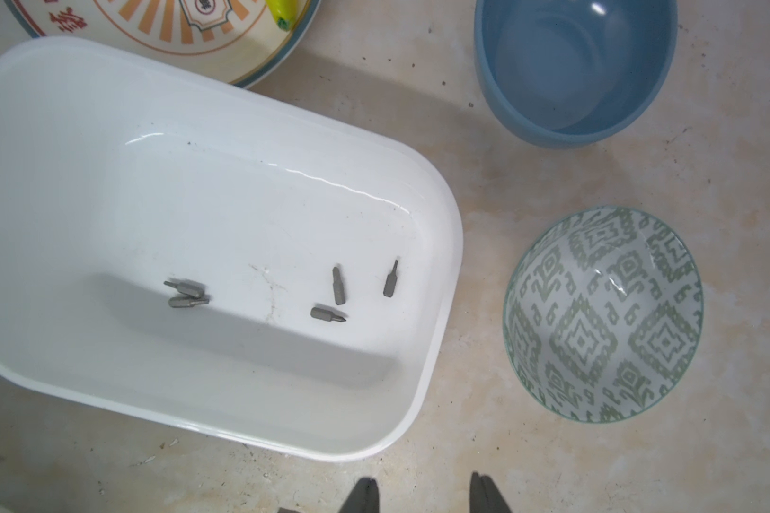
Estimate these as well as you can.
If you want to line up with the plain blue bowl at (575,73), is it a left or a right move?
right
Vertical misalignment, gripper frame, to the plain blue bowl at (575,73): how much and which way (millimeters)?
up by 119 mm
Distance the end effector must still advance to come level with the plain blue bowl at (575,73) (millimeters)?
201 mm
